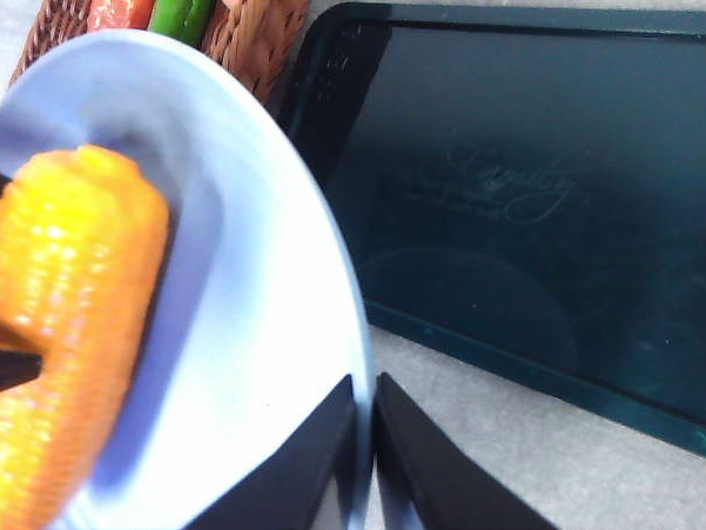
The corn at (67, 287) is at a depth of 147 mm.
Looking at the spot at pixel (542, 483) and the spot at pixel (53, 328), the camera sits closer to the spot at pixel (53, 328).
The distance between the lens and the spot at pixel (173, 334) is 168 mm.
